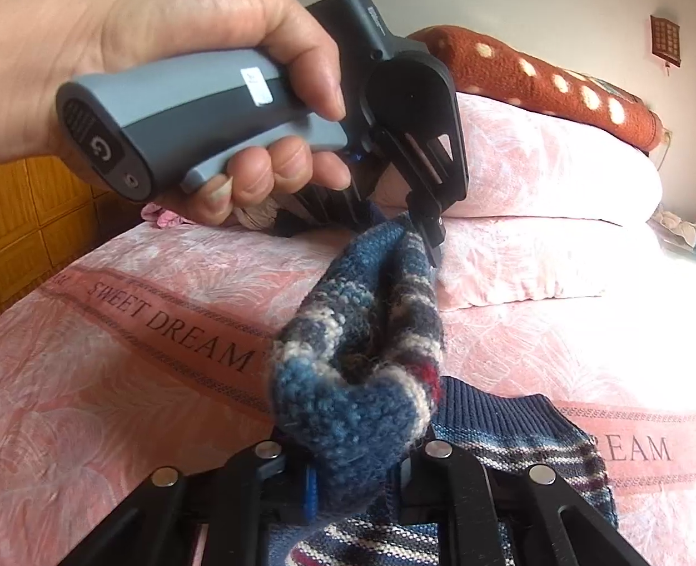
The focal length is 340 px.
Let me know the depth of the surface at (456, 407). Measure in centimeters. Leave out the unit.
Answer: 32.7
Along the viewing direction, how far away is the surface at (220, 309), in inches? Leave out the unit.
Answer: 19.9
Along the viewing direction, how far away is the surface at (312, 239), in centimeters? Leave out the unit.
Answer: 74.0
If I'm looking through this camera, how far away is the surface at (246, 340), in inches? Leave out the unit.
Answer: 17.5
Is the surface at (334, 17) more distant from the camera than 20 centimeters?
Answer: No.
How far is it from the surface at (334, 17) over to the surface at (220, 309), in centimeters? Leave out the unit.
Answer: 46.6
